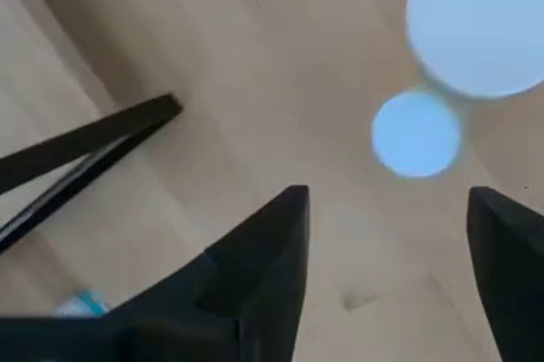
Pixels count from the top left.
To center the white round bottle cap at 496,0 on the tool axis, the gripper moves 29mm to the right and 36mm up.
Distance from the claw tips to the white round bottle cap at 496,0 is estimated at 62mm.
